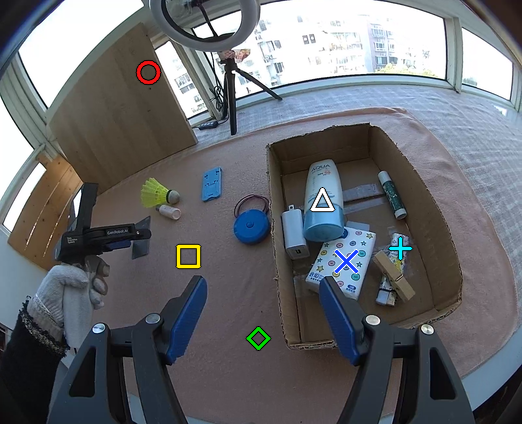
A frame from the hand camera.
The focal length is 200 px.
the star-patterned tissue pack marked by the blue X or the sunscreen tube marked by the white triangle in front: the star-patterned tissue pack
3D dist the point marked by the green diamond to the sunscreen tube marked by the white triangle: 16.9 centimeters
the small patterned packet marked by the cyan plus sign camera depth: 18.1 centimeters
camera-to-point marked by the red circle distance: 33.3 centimeters
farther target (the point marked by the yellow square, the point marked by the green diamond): the point marked by the yellow square
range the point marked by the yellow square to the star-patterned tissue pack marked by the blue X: 22.4 centimeters
